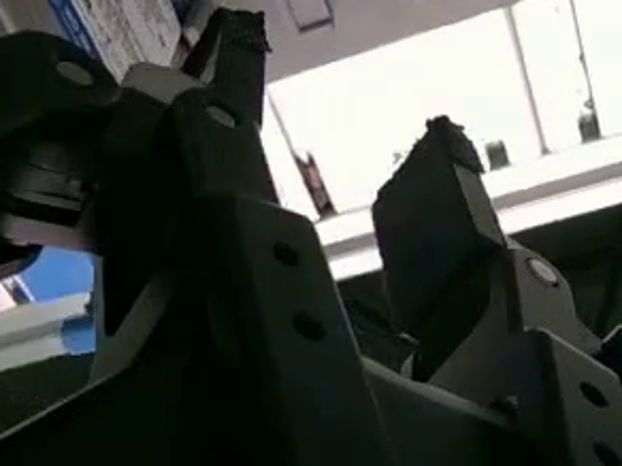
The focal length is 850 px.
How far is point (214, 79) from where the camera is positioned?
12.2cm

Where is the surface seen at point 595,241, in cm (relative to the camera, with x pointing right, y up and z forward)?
(46.3, -1.2, 140.1)

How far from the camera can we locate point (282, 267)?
0.282 ft

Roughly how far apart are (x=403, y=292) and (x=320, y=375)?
6.6cm

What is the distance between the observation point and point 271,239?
89 mm

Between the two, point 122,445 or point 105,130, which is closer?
point 122,445

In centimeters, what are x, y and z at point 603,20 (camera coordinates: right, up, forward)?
(11.6, 8.4, 33.1)

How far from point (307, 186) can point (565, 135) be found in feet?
0.374

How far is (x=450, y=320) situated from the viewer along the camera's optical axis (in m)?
0.129

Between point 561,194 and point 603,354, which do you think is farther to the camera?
point 561,194

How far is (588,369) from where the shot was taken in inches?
3.91

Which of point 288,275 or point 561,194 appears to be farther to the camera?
point 561,194

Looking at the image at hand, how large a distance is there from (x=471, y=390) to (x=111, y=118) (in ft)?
0.187

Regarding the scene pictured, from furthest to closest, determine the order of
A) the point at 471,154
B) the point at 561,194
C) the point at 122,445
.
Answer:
the point at 561,194 → the point at 471,154 → the point at 122,445

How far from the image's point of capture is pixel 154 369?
0.080m

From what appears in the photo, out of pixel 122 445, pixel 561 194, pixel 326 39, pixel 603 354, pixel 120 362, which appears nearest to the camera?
pixel 122 445

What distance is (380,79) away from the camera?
34.7cm

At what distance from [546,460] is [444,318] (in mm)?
45

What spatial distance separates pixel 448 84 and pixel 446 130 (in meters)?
0.204

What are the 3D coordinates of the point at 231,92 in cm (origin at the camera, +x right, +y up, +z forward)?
(-1.2, 2.0, 12.0)

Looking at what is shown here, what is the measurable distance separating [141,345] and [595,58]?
0.294 meters

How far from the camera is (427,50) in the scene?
33.9cm

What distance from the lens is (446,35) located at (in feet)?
1.101
